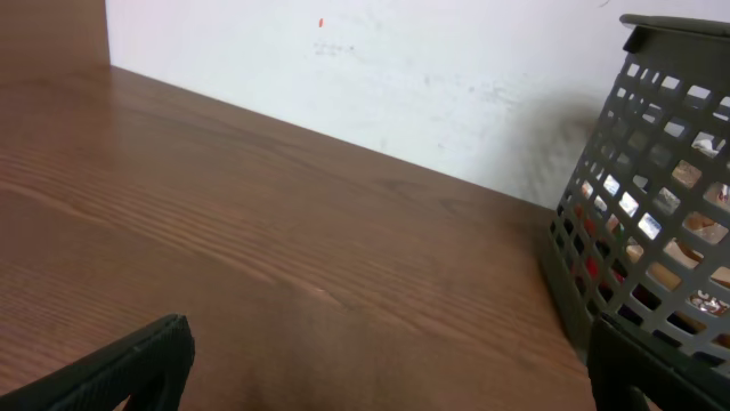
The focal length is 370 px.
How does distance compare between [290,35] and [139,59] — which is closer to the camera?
[290,35]

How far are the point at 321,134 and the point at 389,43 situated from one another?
0.182 m

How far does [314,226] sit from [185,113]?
311 millimetres

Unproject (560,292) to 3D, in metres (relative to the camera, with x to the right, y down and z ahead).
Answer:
(0.206, 0.093, 0.394)

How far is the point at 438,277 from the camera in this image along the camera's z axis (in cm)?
39.1

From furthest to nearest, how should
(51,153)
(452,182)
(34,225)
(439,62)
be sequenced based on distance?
(452,182) > (439,62) > (51,153) > (34,225)

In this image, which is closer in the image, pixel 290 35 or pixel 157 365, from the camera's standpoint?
pixel 157 365

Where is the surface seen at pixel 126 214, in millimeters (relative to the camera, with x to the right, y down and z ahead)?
(-228, 8, 347)

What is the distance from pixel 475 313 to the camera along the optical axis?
14.18 inches

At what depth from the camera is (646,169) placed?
303 millimetres

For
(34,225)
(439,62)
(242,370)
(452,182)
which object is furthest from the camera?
(452,182)

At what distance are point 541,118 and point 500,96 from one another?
0.071 meters

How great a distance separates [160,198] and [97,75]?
36.5 cm

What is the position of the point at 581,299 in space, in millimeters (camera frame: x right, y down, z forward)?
(203, 89, 350)

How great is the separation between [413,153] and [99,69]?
543mm

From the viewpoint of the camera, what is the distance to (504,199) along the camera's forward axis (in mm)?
605

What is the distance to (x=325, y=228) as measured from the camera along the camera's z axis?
16.16 inches

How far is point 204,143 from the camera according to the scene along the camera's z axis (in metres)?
0.499

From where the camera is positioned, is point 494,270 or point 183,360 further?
point 494,270

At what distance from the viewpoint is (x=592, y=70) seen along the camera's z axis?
0.510 meters

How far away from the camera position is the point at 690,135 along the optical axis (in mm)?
262

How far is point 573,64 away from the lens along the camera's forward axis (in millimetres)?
511

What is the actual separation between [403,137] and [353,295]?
0.340 m
